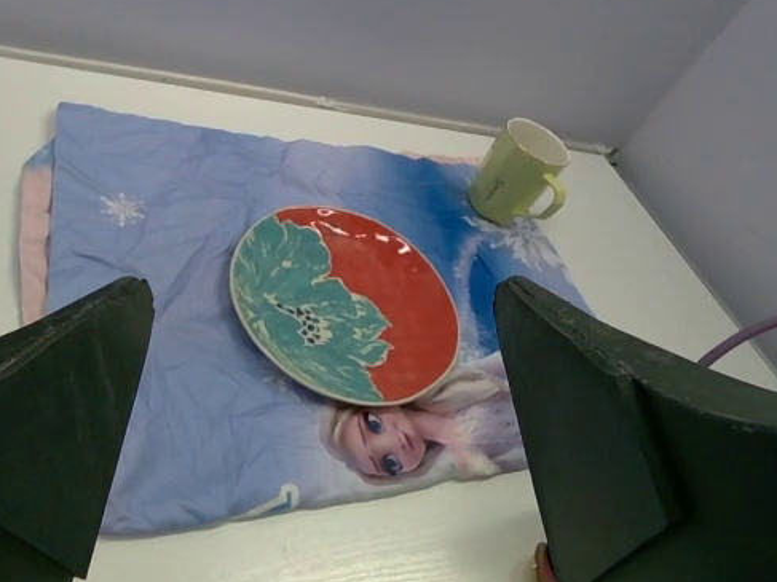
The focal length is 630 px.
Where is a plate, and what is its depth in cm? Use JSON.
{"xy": [345, 305], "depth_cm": 56.0}
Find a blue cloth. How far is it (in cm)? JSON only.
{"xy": [157, 198], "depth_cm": 56.6}
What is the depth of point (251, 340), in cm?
49.5
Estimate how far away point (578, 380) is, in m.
0.099
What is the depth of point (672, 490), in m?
0.071
